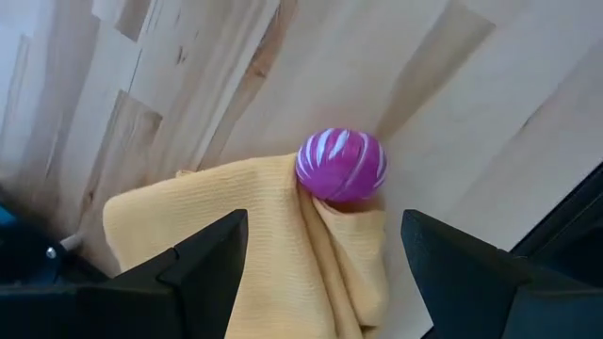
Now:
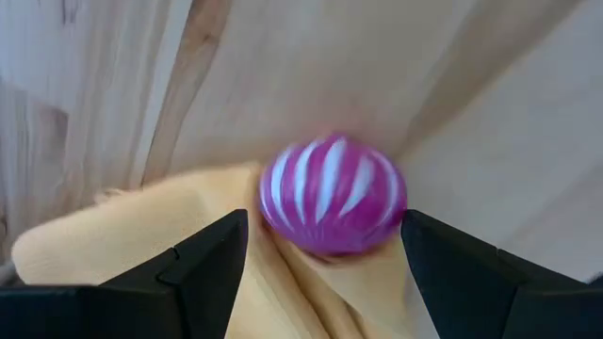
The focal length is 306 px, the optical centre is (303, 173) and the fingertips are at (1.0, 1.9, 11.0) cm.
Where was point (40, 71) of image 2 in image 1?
[153, 89]
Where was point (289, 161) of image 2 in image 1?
[313, 140]
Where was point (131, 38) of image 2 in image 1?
[214, 72]
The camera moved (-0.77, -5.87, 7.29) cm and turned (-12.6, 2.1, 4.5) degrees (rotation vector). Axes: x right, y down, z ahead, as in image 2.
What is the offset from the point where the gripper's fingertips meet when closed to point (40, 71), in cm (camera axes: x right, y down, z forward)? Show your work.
In image 1: (153, 89)
Lens distortion: small
Corrected for the turn = (153, 89) rotated by (12.6, -2.1, -4.5) degrees = (115, 22)
Parallax in x = 115 - 40 = 75 px
Pixels from centre = 115 - 303 = -188 px
Depth = (focal length * move right - pixels from centre * move ahead) / parallax = (306 * (-0.77) - (-188) * 7.29) / 75 = (-235.62 - (-1370.52)) / 75 = 1134.9 / 75 = 15.1 cm
Right of the camera: about -13.2 cm
Down from the camera: about -5.1 cm
From the fingertips = (right, down, depth) - fingertips = (-13.2, -5.1, 15.1) - (1.0, 1.9, 11.0) = (-14.2, -7.0, 4.1) cm
Between the fingers? no
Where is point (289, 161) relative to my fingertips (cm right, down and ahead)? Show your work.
In image 1: (313, 140)
Lens distortion: small
Corrected for the turn = (313, 140) rotated by (12.6, -2.1, -4.5) degrees = (296, 69)
Parallax in y = 69 - 161 = -92 px
Pixels from centre = 69 - 173 = -104 px
Depth = (focal length * move down - pixels from centre * move ahead) / parallax = (306 * (-5.87) - (-104) * 7.29) / (-92) = (-1796.22 - (-758.16)) / (-92) = -1038.06 / (-92) = 11.3 cm
Right of the camera = (x - centre x) * depth / focal length = (289 - 303) * 11.3 / 306 = -0.5 cm
Down from the camera = (y - centre y) * depth / focal length = (161 - 173) * 11.3 / 306 = -0.4 cm
From the fingertips = (right, down, depth) - fingertips = (-0.5, -0.4, 11.3) - (1.0, 1.9, 11.0) = (-1.5, -2.3, 0.3) cm
Between the fingers? no
